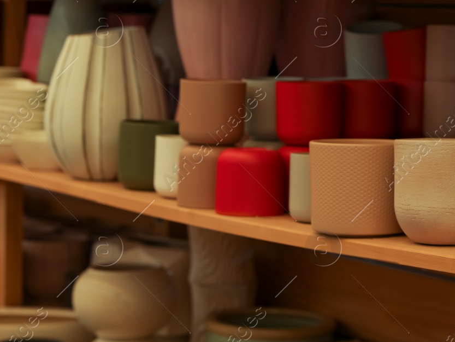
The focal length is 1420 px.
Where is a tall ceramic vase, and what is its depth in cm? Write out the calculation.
Position in the image: (100, 98)
Edges: (71, 175), (129, 28)
Apparent size = sqrt((129 - 71)^2 + (175 - 28)^2) = 158 px
True size ≈ 27.1 cm
Distance from the camera = focal length * true size / apparent size = 1420 * 27.1 / 158 = 243.6 cm
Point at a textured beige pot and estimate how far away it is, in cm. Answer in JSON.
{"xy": [443, 190], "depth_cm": 186.9}
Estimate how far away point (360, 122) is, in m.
2.105
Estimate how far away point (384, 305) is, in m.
2.554
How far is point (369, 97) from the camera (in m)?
2.105
